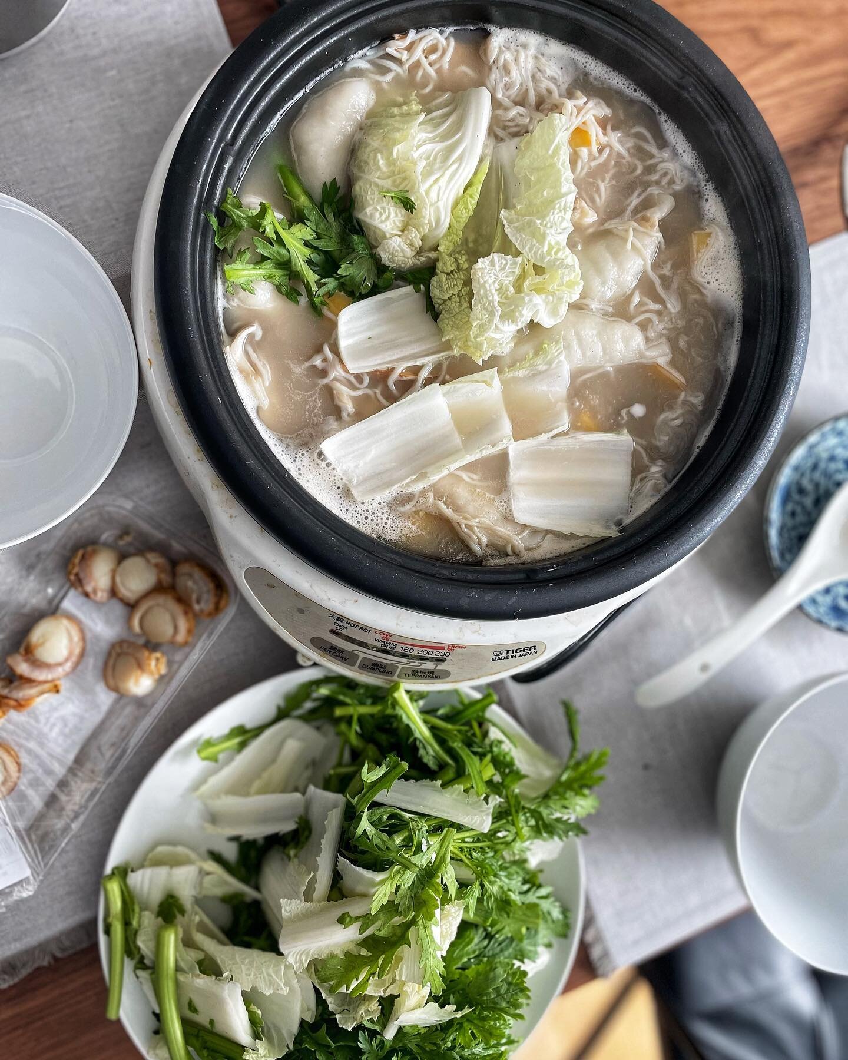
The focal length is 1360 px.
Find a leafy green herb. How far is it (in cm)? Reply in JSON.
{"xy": [299, 246], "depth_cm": 65.2}
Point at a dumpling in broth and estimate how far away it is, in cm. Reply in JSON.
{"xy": [330, 132], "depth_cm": 66.7}
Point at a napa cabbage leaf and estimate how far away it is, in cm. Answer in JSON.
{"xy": [509, 246], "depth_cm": 66.9}
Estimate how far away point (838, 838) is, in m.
0.864
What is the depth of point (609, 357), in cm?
69.0
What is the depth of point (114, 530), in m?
0.806
